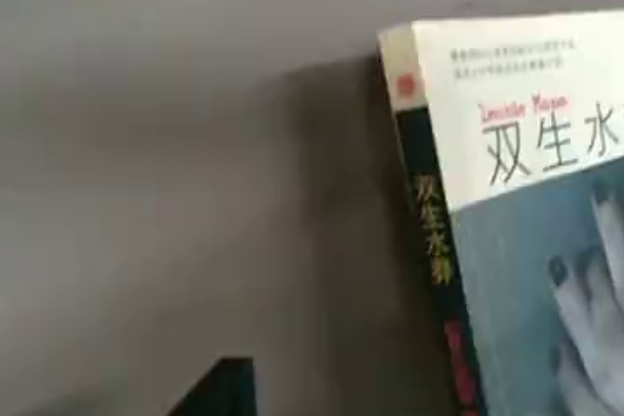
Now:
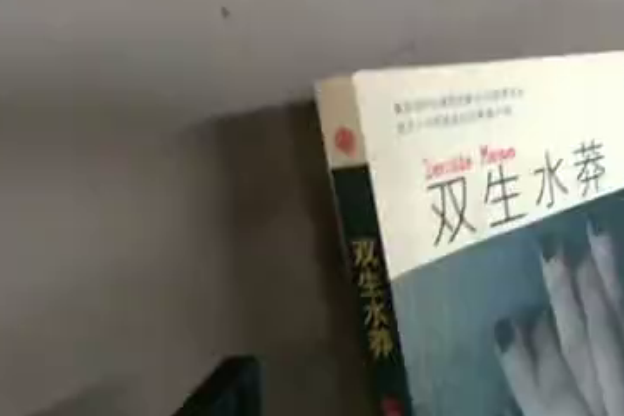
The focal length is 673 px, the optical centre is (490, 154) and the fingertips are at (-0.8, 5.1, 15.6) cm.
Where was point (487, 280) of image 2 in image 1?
[541, 220]
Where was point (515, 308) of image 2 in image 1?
[569, 248]
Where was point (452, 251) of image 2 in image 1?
[507, 190]
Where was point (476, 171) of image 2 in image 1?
[529, 117]
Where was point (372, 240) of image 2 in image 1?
[432, 176]
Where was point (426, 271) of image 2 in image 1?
[482, 207]
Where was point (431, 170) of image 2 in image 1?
[486, 114]
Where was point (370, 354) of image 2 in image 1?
[433, 281]
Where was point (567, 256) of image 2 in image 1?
[619, 202]
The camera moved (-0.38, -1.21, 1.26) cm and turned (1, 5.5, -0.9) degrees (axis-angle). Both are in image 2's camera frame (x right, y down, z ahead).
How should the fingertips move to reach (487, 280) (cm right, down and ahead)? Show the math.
In image 1: (541, 220)
Lens distortion: small
Corrected for the turn = (541, 220) rotated by (-1, -5.5, 0.9) degrees = (475, 232)
Parallax in y = 232 − 280 = -48 px
Pixels from centre = 232 − 154 = 78 px
Depth = (focal length × move down − pixels from centre × move ahead) ÷ parallax = (673 × (-1.21) − 78 × 1.26) ÷ (-48) = (-814.33 − 98.28) ÷ (-48) = -912.61 ÷ (-48) = 19.0 cm
Right of the camera = (x − centre x) × depth ÷ focal length = (487 − 490) × 19.0 ÷ 673 = -0.1 cm
Down from the camera = (y − centre y) × depth ÷ focal length = (280 − 154) × 19.0 ÷ 673 = 3.6 cm
Offset = (right, down, depth) − fingertips = (-0.1, 3.6, 19.0) − (-0.8, 5.1, 15.6) = (0.7, -1.5, 3.4) cm
Between the fingers? no
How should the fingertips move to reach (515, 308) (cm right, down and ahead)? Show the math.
In image 1: (569, 248)
Lens distortion: small
Corrected for the turn = (569, 248) rotated by (-1, -5.5, 0.9) degrees = (503, 260)
Parallax in y = 260 − 308 = -48 px
Pixels from centre = 260 − 154 = 106 px
Depth = (focal length × move down − pixels from centre × move ahead) ÷ parallax = (673 × (-1.21) − 106 × 1.26) ÷ (-48) = (-814.33 − 133.56) ÷ (-48) = -947.89 ÷ (-48) = 19.7 cm
Right of the camera = (x − centre x) × depth ÷ focal length = (515 − 490) × 19.7 ÷ 673 = 0.7 cm
Down from the camera = (y − centre y) × depth ÷ focal length = (308 − 154) × 19.7 ÷ 673 = 4.5 cm
Offset = (right, down, depth) − fingertips = (0.7, 4.5, 19.7) − (-0.8, 5.1, 15.6) = (1.5, -0.6, 4.1) cm
Between the fingers? no
